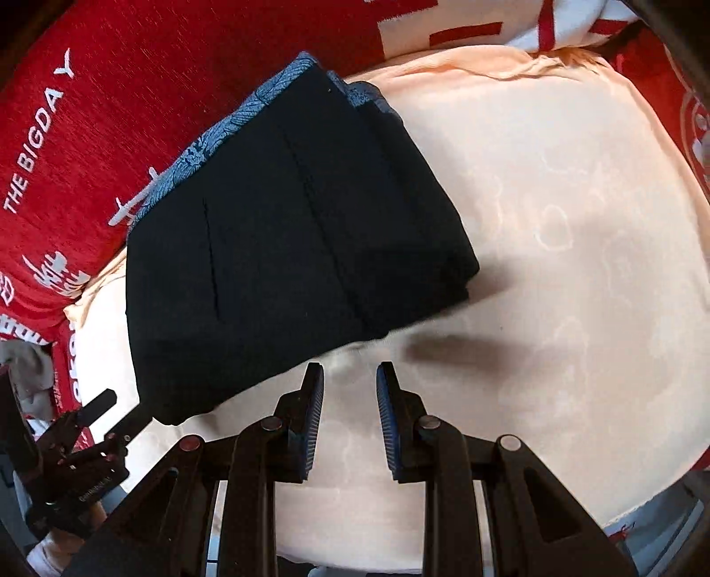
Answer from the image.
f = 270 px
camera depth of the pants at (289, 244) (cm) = 13.4
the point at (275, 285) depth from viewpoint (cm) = 13.6
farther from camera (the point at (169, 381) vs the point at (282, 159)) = point at (169, 381)
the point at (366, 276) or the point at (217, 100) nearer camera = point at (366, 276)
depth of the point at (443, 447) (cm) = 6.4
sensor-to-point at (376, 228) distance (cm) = 11.6
